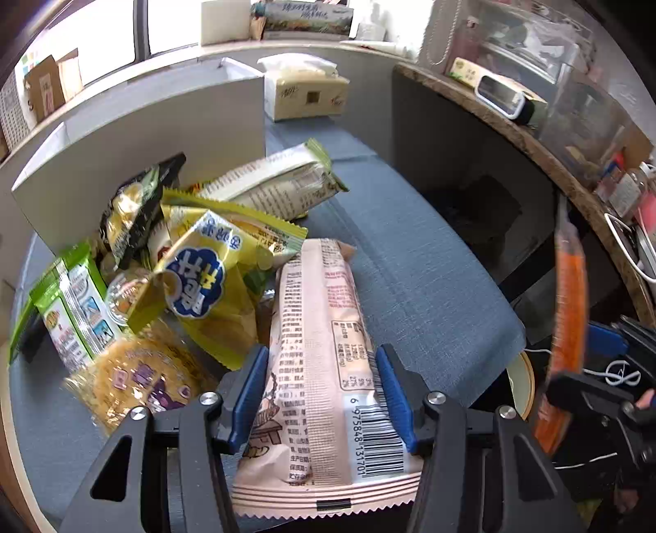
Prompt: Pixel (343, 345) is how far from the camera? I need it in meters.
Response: Roughly 0.10 meters from the viewpoint.

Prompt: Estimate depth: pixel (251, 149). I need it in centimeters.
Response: I'd estimate 24 centimeters.

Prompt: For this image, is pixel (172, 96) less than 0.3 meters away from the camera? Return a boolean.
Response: true

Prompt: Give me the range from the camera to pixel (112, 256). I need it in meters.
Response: The depth is 0.16 meters.

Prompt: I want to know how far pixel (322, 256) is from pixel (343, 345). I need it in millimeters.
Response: That's roughly 65 millimeters.

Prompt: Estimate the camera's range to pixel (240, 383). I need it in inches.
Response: 3 inches.

